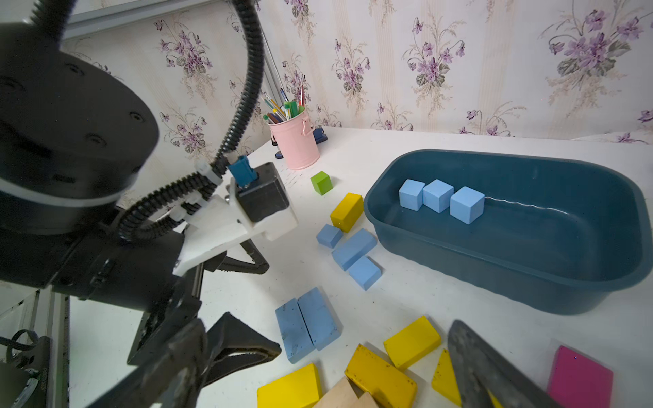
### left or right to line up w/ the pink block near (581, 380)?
Confirmed: right.

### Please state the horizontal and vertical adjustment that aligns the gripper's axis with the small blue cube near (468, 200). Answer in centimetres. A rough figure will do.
The in-plane displacement from the gripper axis to the small blue cube near (468, 200) amounts to 18 cm to the right and 5 cm down.

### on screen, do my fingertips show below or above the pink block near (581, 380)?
The fingertips appear above the pink block near (581, 380) in the 2D image.

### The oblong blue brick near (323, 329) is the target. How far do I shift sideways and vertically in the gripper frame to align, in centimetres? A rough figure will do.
Move the gripper 1 cm to the left and 14 cm down.

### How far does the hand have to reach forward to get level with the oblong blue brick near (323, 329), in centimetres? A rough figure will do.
The oblong blue brick near (323, 329): 10 cm.

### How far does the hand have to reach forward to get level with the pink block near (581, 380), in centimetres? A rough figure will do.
4 cm ahead.

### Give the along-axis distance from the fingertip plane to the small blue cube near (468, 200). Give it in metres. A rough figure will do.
Around 0.22 m to go.

